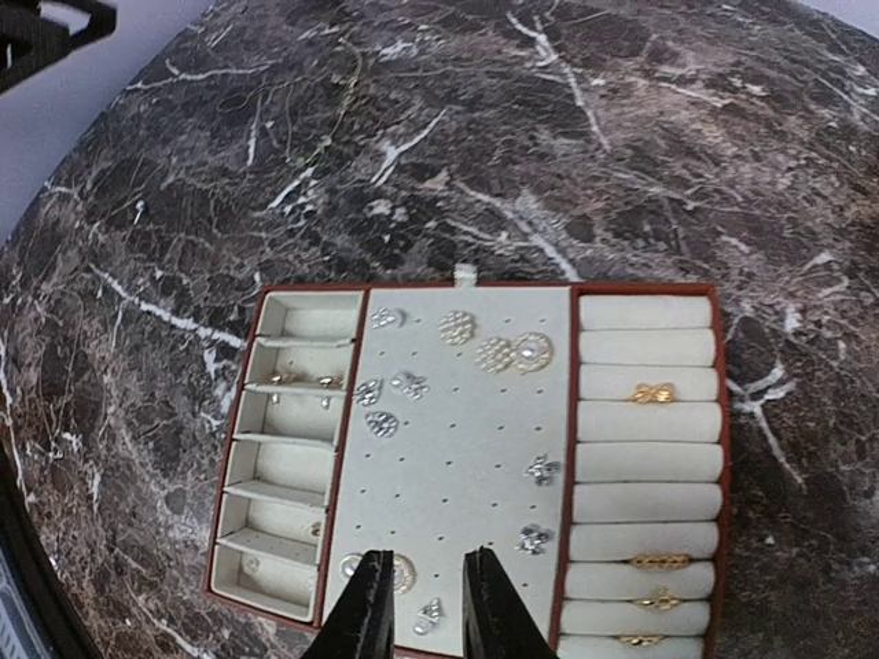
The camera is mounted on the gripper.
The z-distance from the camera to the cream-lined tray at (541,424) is 16.9 cm.
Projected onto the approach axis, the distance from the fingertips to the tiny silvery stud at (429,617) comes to 2.9 cm.
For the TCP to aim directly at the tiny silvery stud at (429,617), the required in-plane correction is 0.1 cm to the right and 7.4 cm down.
